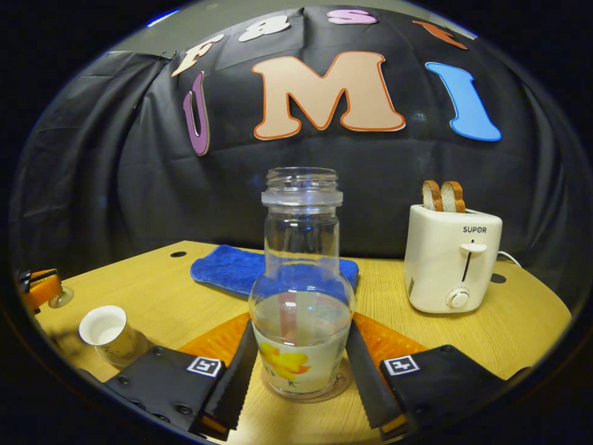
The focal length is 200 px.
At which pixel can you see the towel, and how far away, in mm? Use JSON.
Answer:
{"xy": [223, 265], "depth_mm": 382}

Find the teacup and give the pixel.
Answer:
(109, 334)

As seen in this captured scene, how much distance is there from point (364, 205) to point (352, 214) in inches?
1.45

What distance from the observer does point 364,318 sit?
0.389 feet

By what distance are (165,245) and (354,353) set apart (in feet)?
3.12

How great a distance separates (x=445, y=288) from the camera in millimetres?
189

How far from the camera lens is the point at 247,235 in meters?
0.59

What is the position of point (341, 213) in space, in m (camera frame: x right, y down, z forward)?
(0.108, -0.024, 0.458)

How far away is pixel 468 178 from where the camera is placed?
308 millimetres

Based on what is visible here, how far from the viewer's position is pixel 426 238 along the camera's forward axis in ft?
0.72

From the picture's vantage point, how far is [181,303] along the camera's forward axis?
0.28 m

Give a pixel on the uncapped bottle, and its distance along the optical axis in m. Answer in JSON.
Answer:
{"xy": [302, 290], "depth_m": 0.092}

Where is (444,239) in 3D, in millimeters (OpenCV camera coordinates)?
(181, 22, 191)

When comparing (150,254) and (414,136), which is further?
(150,254)

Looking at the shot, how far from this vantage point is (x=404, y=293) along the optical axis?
0.29 m

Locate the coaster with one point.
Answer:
(341,386)

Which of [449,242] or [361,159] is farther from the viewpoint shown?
[361,159]

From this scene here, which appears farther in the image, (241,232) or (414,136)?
(241,232)

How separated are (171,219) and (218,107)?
534mm

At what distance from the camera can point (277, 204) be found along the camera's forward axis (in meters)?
0.09

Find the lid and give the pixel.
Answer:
[60, 298]

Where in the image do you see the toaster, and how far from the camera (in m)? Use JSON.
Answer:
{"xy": [452, 262], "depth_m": 0.184}

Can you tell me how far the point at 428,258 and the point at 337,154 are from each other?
322mm
